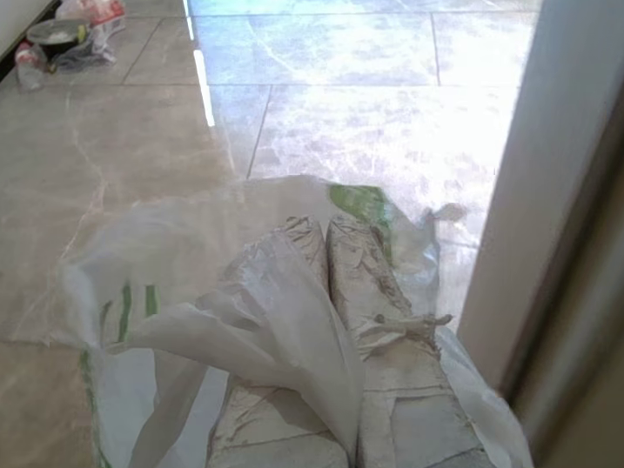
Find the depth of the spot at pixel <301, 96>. Looks like 4.6ft.
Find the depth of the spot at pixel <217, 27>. Looks like 5.6ft.
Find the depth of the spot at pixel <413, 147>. Looks like 4.1ft.
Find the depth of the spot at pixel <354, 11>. Looks like 5.7ft.
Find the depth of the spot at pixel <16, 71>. Looks like 5.1ft.
